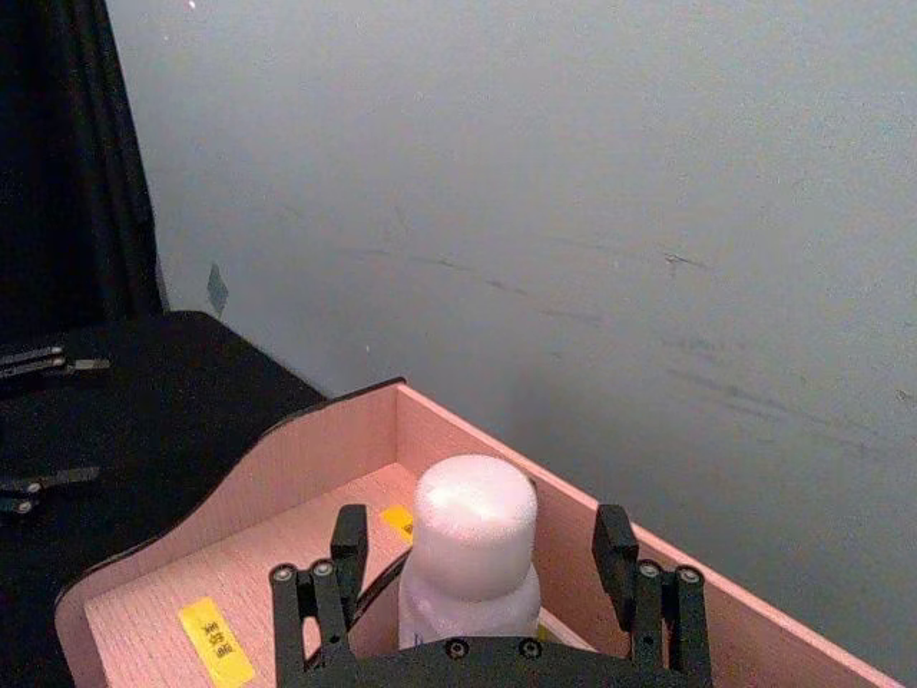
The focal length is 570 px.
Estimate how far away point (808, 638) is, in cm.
18.1
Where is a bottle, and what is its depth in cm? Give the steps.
Location: (469, 579)
Opposite edges: (412, 552), (532, 548)
Span in pixels = √((532 − 412)² + (552 − 548)²) = 120 px
Real span ≈ 3.4 cm
Distance = focal length × real span / span in pixels = 570 × 3.4 / 120 = 16.1 cm
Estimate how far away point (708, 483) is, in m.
0.307
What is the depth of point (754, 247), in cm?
25.7
